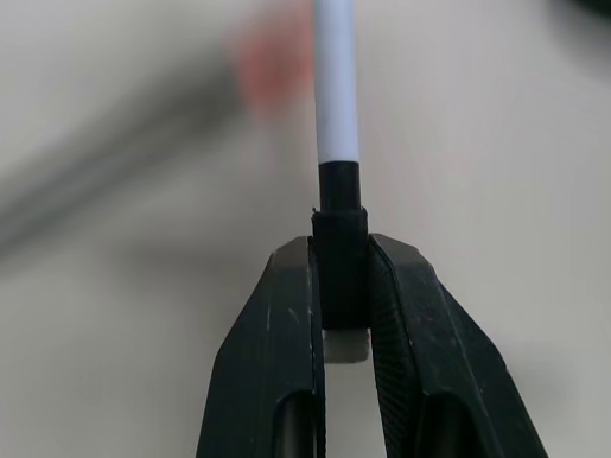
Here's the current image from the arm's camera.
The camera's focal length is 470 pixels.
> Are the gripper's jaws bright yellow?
No, the jaws are black.
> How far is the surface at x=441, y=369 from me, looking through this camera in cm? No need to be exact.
6
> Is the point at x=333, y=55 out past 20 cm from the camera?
nope
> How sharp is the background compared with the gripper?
Much blurrier
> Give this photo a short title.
Gripper Holding a Black-and-White Stick
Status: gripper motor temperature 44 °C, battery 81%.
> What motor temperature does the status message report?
The gripper motor temperature is 44 °C.
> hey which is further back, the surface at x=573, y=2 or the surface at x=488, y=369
surface at x=573, y=2
